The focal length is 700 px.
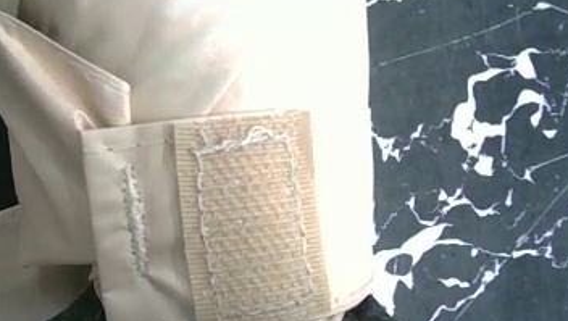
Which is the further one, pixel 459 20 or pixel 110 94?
pixel 459 20

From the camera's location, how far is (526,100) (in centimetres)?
21.7

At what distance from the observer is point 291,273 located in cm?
10.1

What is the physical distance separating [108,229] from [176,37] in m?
0.03

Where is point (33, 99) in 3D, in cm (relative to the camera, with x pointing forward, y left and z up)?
(10.0, 3.6, 0.9)

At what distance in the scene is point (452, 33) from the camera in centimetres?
19.9

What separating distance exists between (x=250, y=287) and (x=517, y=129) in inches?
5.54

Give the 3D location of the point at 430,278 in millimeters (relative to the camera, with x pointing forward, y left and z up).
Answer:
(200, -42, -34)

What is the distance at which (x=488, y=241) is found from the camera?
0.21m

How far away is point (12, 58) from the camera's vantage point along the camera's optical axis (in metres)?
0.10

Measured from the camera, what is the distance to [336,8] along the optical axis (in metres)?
0.11

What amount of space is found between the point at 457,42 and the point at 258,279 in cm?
12.4

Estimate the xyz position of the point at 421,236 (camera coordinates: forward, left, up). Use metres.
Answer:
(0.198, -0.039, -0.022)

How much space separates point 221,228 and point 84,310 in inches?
1.15

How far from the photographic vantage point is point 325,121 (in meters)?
0.10

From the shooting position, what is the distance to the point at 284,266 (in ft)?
0.33

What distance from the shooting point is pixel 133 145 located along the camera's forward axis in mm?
96

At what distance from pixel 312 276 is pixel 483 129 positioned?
0.398ft

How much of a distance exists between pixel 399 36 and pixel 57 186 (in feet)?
0.37

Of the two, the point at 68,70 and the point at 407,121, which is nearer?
the point at 68,70

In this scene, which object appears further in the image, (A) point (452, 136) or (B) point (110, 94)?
(A) point (452, 136)
